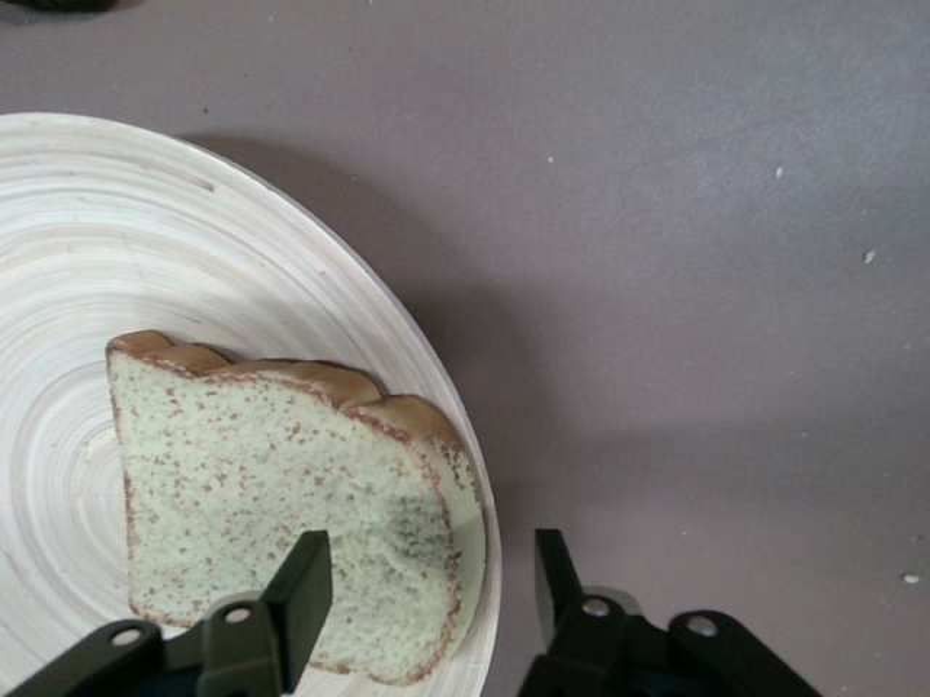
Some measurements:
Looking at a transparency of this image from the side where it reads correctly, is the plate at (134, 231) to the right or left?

left

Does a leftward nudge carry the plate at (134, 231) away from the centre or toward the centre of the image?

away from the centre

